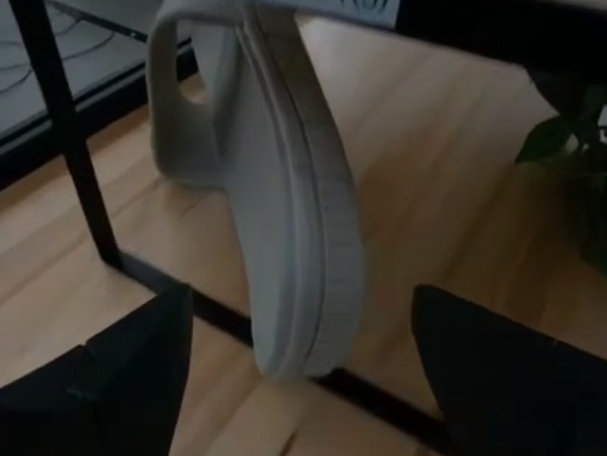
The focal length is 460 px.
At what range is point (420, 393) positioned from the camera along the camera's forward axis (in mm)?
186

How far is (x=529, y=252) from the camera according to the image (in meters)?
0.241

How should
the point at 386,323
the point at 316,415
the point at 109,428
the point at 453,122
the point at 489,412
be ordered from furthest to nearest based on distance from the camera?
the point at 453,122 > the point at 386,323 > the point at 316,415 > the point at 489,412 > the point at 109,428

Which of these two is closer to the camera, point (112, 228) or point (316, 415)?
point (316, 415)

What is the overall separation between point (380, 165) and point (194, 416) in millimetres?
178

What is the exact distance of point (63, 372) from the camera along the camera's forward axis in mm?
62

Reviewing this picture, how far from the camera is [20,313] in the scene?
0.638 ft

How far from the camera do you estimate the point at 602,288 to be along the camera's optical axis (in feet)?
0.752

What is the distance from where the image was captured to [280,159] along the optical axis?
160mm

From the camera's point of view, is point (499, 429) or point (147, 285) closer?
point (499, 429)

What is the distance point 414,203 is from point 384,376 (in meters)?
0.106

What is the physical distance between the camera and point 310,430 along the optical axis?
6.77 inches

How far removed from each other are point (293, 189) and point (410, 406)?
97 millimetres

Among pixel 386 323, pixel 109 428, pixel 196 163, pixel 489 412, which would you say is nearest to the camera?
pixel 109 428

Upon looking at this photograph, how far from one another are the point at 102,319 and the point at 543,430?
7.01 inches

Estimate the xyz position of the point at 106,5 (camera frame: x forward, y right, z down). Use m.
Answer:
(2.519, -1.118, -1.266)

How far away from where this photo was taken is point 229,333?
197 mm

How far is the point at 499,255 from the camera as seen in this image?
0.239 meters

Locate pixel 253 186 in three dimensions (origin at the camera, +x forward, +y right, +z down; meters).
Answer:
(0.198, -0.022, -0.018)

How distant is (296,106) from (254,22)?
3.7cm

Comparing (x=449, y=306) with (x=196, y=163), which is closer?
(x=449, y=306)

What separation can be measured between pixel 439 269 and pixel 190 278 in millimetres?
120

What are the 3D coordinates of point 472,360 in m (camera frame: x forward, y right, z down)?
(0.084, 0.030, 0.024)
